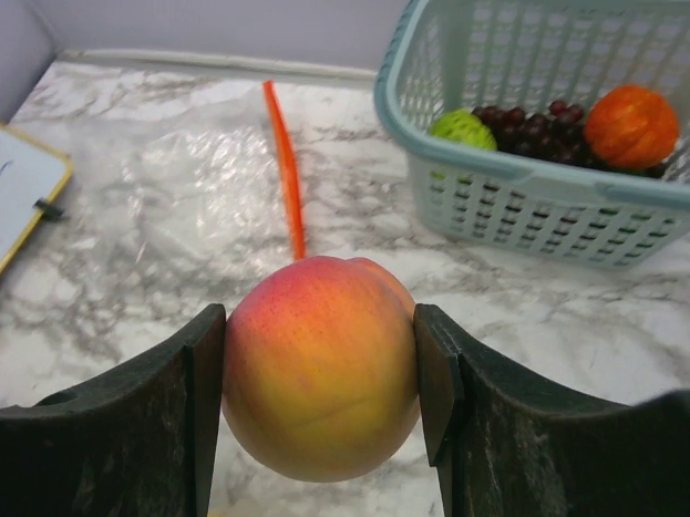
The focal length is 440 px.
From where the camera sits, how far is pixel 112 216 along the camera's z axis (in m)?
0.547

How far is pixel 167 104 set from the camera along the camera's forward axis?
2.029ft

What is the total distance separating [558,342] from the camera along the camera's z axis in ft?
1.338

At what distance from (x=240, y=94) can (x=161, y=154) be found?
13.7 cm

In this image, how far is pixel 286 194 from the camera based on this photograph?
1.558ft

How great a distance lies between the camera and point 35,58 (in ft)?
2.308

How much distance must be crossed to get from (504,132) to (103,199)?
49.3 cm

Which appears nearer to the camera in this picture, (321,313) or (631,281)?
(321,313)

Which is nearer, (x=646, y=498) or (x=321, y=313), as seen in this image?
(x=646, y=498)

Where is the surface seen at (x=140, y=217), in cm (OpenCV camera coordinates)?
(-25.5, -5.1, 54.0)

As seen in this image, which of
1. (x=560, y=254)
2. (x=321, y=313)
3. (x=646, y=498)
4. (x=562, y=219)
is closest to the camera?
(x=646, y=498)

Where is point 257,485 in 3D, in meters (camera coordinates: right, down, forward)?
(-0.079, 0.206, 0.393)

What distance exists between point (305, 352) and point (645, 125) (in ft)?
1.315

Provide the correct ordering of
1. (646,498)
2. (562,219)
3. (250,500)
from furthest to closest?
1. (250,500)
2. (562,219)
3. (646,498)

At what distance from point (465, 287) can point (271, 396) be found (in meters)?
0.354

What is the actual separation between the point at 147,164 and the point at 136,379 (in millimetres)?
559

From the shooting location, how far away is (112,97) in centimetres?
64.2

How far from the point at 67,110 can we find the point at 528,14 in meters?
0.635

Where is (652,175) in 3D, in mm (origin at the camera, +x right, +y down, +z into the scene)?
(293, -79, 411)

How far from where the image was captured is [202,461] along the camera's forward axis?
0.359 feet

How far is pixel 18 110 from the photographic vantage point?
0.699 m

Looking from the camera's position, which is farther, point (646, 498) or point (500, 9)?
point (500, 9)

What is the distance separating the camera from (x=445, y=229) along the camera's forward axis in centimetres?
45.2
